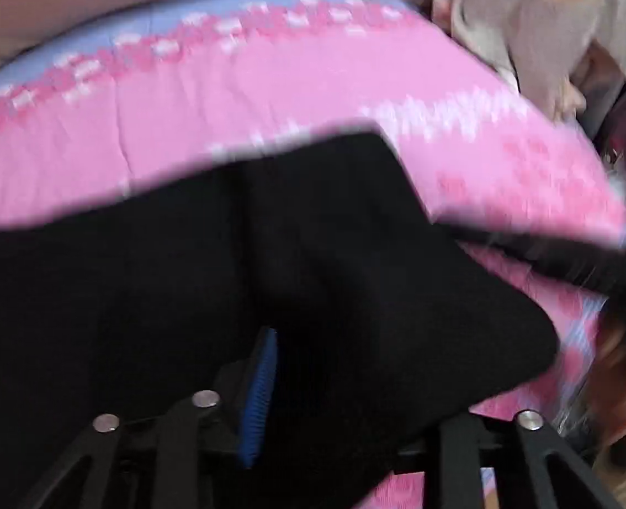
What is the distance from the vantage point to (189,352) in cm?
13.5

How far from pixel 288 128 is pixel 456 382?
0.25 m

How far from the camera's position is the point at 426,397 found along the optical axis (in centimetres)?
7.9

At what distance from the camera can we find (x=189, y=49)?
334mm

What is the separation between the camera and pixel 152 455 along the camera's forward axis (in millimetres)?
62

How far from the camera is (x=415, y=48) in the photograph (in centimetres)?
42.6

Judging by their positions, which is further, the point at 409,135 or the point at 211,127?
the point at 409,135

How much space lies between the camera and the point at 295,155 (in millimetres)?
190

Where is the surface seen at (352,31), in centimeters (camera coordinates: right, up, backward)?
(5.8, 32.6, -41.9)

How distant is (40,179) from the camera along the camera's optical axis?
21.2 centimetres

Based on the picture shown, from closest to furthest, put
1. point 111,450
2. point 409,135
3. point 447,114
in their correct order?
point 111,450 < point 409,135 < point 447,114

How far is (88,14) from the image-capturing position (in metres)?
0.32

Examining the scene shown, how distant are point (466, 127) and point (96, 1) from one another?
1.701 ft

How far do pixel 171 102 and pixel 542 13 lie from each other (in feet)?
1.96

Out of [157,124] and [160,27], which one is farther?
[160,27]

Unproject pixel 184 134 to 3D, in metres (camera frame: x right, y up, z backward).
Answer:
(-0.108, 0.100, -0.256)

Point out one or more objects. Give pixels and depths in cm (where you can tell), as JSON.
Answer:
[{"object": "black pants", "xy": [153, 285]}, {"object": "pink floral bed", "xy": [208, 97], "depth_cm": 28.8}]

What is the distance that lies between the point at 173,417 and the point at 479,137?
14.83 inches
